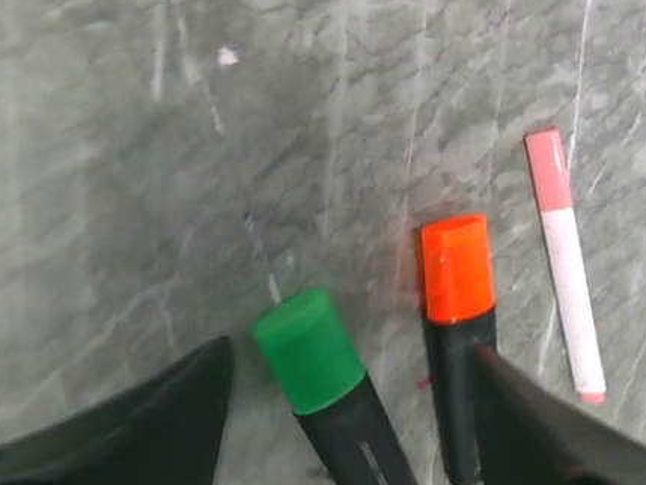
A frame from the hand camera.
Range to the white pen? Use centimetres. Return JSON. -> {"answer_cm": 24.1}
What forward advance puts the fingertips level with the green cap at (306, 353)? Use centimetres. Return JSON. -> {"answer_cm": 1.6}
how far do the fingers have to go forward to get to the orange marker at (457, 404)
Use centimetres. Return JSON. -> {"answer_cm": 2.3}
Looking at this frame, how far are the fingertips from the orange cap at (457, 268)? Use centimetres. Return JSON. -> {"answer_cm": 6.4}
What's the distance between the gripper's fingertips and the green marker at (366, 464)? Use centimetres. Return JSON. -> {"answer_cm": 6.3}
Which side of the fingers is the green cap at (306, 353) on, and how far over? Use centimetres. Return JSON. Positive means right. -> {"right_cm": -1.5}
